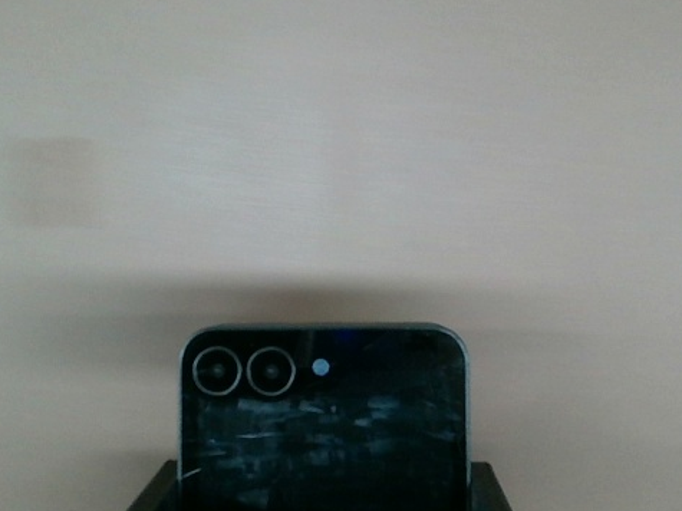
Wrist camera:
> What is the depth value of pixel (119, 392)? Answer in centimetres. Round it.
19 centimetres
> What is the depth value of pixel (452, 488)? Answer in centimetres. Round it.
13 centimetres
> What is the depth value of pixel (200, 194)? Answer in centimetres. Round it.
19 centimetres
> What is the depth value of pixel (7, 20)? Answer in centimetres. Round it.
18 centimetres
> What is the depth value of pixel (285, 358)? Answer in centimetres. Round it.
13 centimetres
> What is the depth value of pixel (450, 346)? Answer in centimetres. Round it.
13 centimetres
